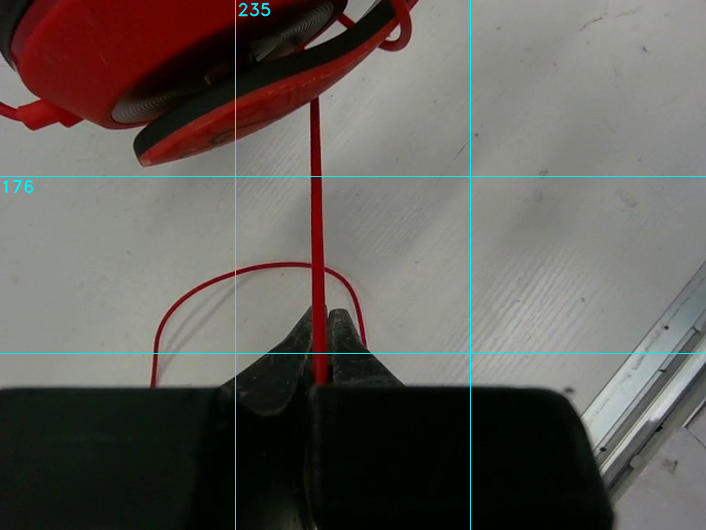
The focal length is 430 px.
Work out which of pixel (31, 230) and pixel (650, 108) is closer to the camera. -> Pixel (31, 230) and pixel (650, 108) differ in depth, and the closer of them is pixel (650, 108).
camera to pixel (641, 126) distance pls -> From the look of it, pixel (641, 126) is 26.6 centimetres from the camera.
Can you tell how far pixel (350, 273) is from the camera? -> Seen from the camera, pixel (350, 273) lies at a depth of 28.0 centimetres.
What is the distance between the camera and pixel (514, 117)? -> The estimated depth of pixel (514, 117) from the camera is 27.6 centimetres.
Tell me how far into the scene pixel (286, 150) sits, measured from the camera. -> Measured from the camera, pixel (286, 150) is 29.1 centimetres away.
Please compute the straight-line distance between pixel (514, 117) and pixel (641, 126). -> Taking depth into account, pixel (514, 117) and pixel (641, 126) are 7.7 centimetres apart.
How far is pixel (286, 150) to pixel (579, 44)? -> The distance separating pixel (286, 150) and pixel (579, 44) is roughly 20.1 centimetres.
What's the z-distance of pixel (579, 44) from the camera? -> The estimated depth of pixel (579, 44) from the camera is 27.4 centimetres.
